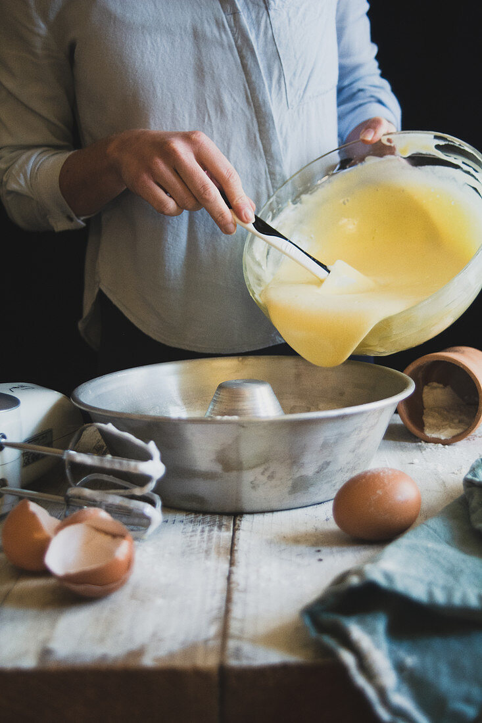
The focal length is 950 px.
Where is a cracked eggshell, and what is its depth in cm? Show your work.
Position in the image: (91, 553)
Endpoints: (62, 520), (120, 586)
Apparent size = sqrt((120 - 62)^2 + (586 - 520)^2) = 88 px
True size: about 4.7 cm
Depth = focal length * true size / apparent size = 950 * 4.7 / 88 = 50.7 cm
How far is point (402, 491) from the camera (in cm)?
55.2
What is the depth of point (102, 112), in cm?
72.4
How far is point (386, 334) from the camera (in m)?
0.635
